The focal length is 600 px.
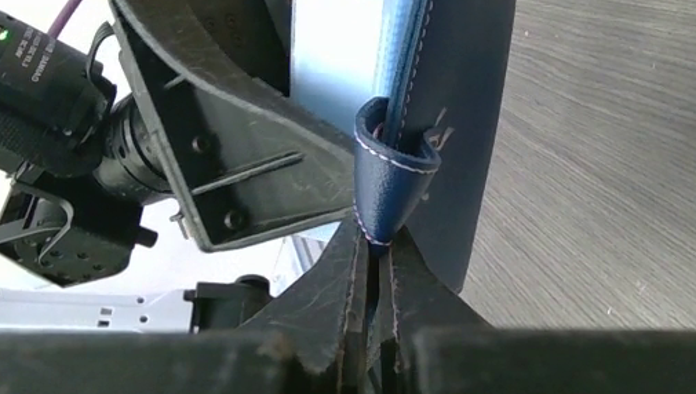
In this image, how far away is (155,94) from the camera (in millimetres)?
206

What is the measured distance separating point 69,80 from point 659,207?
27.9 centimetres

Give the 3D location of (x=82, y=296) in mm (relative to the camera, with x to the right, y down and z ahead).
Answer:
(-212, 79, 497)

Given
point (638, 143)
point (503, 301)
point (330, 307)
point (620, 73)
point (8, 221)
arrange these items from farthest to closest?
1. point (503, 301)
2. point (8, 221)
3. point (620, 73)
4. point (638, 143)
5. point (330, 307)

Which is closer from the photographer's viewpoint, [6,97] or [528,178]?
[6,97]

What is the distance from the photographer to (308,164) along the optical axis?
7.34 inches

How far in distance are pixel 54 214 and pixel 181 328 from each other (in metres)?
0.197

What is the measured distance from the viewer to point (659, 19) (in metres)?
0.297

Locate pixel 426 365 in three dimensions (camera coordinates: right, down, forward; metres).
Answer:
(0.005, 0.010, 0.036)

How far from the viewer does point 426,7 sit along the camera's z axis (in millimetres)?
114

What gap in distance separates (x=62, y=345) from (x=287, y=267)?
2.503 feet

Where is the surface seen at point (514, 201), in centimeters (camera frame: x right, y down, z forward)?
(10.9, 0.3, 38.3)

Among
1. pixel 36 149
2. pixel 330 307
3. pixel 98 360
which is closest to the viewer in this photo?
pixel 98 360

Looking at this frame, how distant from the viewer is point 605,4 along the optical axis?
33.8 cm

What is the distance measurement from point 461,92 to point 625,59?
9.14 inches

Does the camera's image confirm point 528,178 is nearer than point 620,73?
No

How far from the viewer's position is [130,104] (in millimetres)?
273

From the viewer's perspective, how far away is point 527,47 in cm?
40.6

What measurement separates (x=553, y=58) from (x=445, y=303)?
1.070 ft

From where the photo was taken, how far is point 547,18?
15.33 inches

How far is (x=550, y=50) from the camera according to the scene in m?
0.380

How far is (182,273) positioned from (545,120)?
23.39 inches
